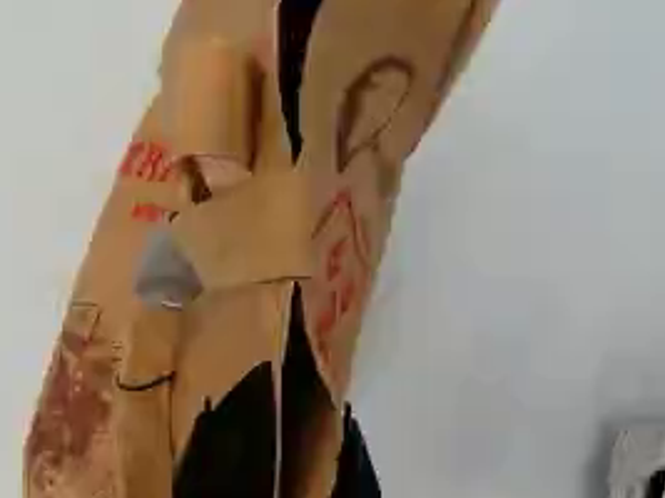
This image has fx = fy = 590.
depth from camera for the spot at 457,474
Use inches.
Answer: Approximately 22.0in
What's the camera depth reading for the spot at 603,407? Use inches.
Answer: Approximately 22.6in
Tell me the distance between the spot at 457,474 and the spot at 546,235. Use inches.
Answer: Approximately 9.3in
